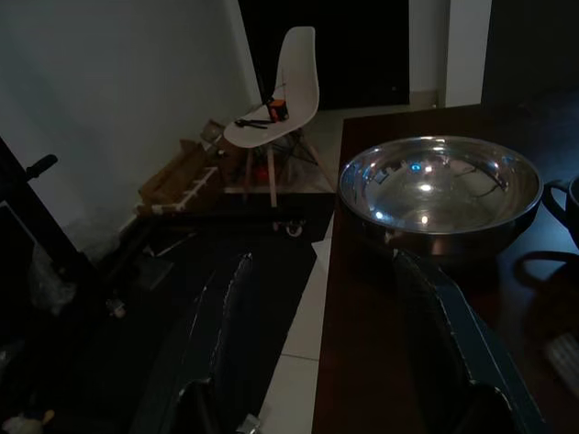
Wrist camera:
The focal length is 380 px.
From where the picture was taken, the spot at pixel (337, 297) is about 33.8 centimeters away.
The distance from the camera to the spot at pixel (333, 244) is 40.6 centimeters.
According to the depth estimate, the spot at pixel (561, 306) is 28.9 centimeters from the camera.
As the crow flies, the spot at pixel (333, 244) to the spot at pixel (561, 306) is 20.5 centimeters.
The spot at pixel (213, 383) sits 6.7 centimeters from the camera.
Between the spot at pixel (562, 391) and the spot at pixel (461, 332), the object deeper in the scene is the spot at pixel (562, 391).
